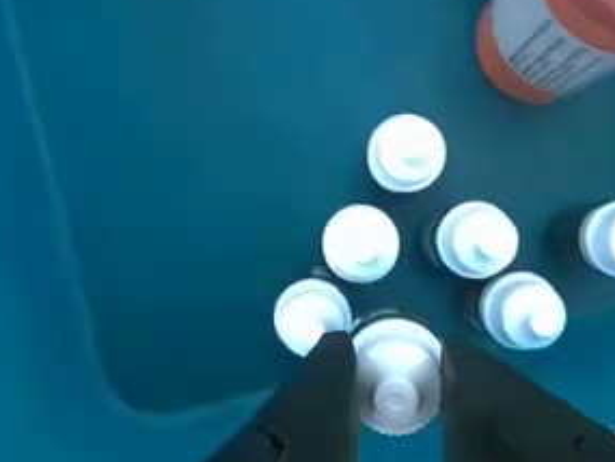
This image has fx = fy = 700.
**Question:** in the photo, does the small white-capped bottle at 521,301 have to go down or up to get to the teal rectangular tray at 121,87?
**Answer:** up

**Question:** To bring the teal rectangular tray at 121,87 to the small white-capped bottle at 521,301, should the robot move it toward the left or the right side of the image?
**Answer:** right

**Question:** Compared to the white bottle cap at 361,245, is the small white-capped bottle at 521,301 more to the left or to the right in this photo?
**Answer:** right

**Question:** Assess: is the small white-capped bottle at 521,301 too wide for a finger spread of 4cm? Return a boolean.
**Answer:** false

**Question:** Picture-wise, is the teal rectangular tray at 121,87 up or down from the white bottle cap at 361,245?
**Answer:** up

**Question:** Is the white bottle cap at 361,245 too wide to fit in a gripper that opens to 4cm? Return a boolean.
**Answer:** false

